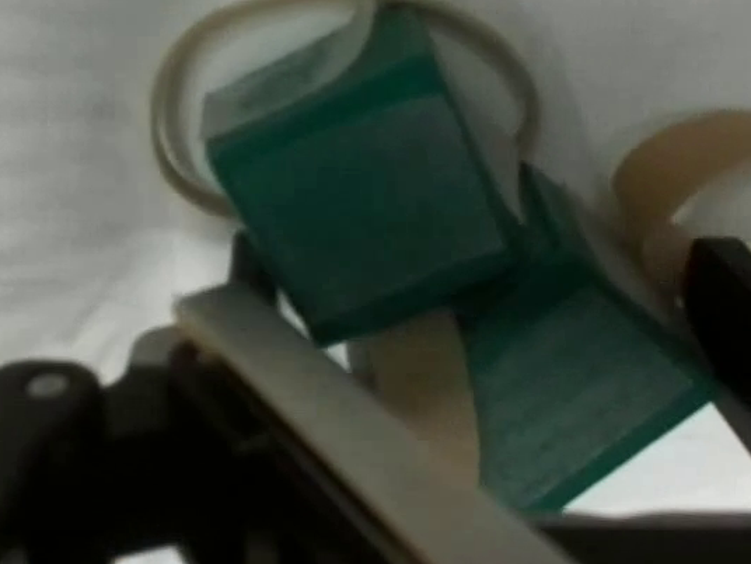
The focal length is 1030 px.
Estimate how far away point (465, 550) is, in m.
0.080
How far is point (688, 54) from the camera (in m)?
0.153
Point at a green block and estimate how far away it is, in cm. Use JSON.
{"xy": [366, 174], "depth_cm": 13.6}
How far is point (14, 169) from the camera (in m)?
0.158
